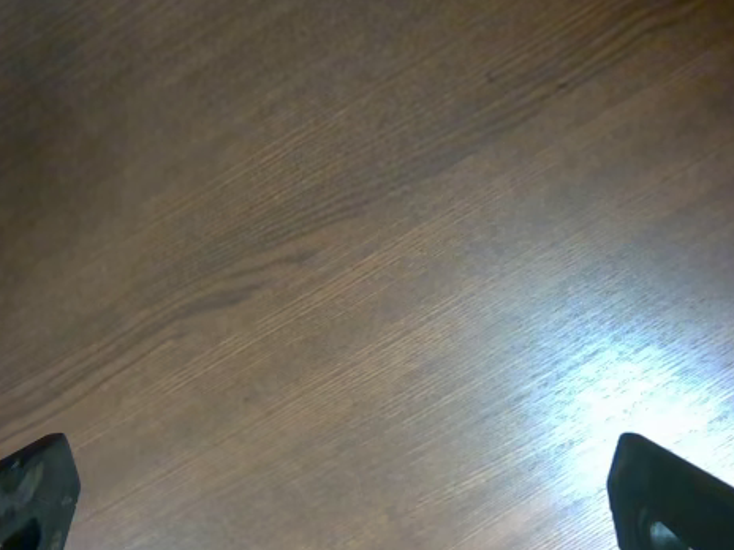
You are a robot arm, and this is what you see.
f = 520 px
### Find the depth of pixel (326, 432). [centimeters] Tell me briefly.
About 33.8 cm.

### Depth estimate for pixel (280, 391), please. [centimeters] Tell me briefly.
That's 33.3 cm.

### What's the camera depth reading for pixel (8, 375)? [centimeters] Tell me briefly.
Looks like 32.2 cm.

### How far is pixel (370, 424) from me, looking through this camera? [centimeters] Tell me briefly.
Looks like 33.9 cm.

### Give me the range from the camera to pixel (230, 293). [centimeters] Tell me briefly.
Estimated at 32.5 cm.

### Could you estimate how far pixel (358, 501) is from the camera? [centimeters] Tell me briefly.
Around 34.4 cm.

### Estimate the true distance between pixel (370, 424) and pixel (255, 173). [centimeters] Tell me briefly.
My estimate is 17.9 cm.

